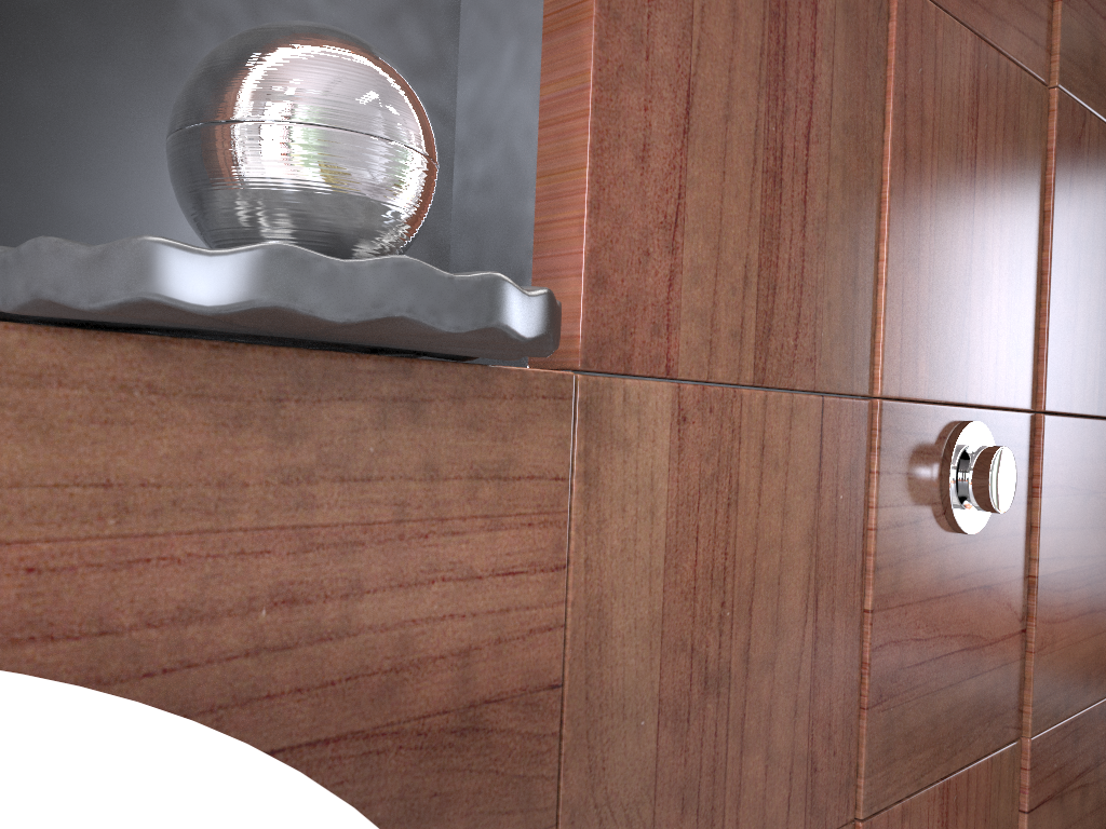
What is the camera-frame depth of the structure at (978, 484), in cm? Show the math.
Opposite edges: (974, 420), (974, 534)
True span across the line of sight ≈ 9.6 cm
Span in pixels = 534 − 420 = 114 px
Focal length ≈ 960 px
Depth = focal length × true span ÷ span in pixels = 960 × 9.6 ÷ 114 = 80.8 cm
